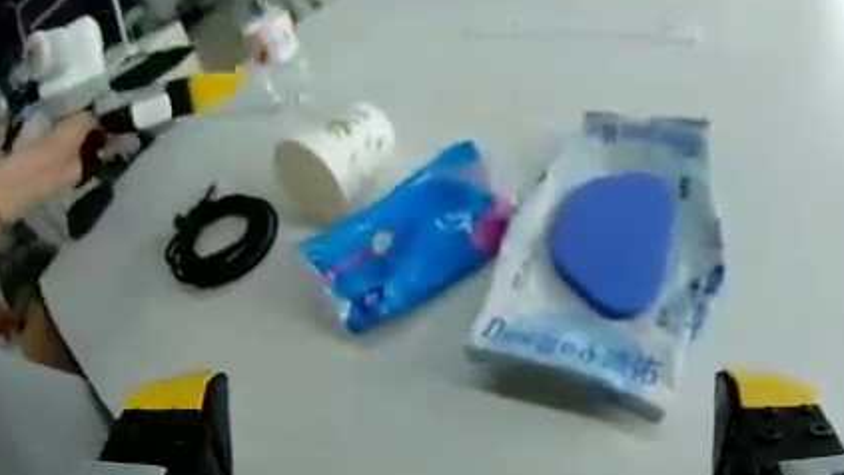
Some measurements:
Q1. With focus locked on the flat white strip at [579, 32], does the tipped paper cup at [336, 158] sit behind the focus or in front of the focus?
A1. in front of the focus

Q2. If you cut the photo vertically between the blue packet at [410, 236] and the flat white strip at [579, 32], would the flat white strip at [579, 32] be on the right-hand piece?
A2. yes

Q3. If the arms must not cross, with one working from the image's left and the other from its right, which object goes to the left arm, the bottle at [270, 42] or the wipes pack at [563, 318]?
A3. the bottle

Q4. Suppose an object were set at the exact midpoint of the flat white strip at [579, 32] and the tipped paper cup at [336, 158]. Would it show up left of the flat white strip at [579, 32] in the image?
A4. yes

Q5. If the bottle at [270, 42] were moved halfway toward the wipes pack at [563, 318], would it then be right of the wipes pack at [563, 318] in the camera's view?
A5. no

Q6. If detections are sorted by top-left-origin y in ascending order, which comes first, the blue packet at [410, 236] or the tipped paper cup at [336, 158]?
A6. the tipped paper cup

